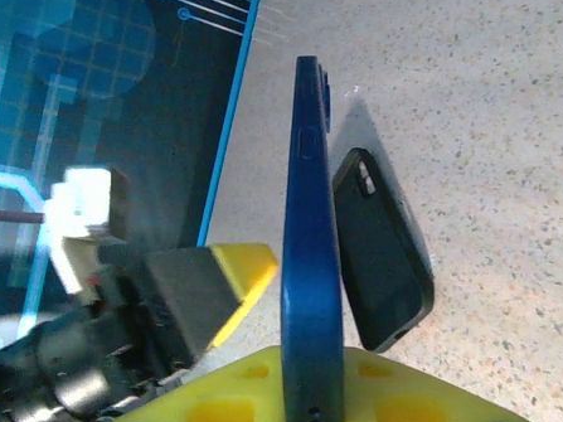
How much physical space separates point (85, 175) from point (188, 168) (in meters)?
0.50

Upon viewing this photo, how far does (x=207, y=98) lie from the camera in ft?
2.54

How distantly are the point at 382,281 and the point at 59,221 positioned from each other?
0.690 ft

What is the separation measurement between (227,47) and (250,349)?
47.2 cm

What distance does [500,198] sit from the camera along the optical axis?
0.891ft

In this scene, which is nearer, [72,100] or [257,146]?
[257,146]

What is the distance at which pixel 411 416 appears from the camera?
0.235 ft

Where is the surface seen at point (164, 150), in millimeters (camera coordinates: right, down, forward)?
(-178, -93, 760)

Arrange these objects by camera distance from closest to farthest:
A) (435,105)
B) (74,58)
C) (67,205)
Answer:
(67,205), (435,105), (74,58)

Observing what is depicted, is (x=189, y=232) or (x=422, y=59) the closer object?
(x=422, y=59)

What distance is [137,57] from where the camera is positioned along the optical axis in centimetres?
72.0

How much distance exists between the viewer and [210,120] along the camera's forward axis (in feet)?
2.56

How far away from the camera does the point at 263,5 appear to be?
692 millimetres

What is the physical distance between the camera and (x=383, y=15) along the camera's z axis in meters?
0.41

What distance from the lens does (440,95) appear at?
0.33 m

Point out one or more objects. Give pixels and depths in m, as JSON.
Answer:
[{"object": "dark blue phone", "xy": [310, 236], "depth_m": 0.071}]

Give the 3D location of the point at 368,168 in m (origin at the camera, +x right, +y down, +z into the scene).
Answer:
(0.068, -0.034, 0.381)

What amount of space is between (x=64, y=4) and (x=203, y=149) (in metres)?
0.28
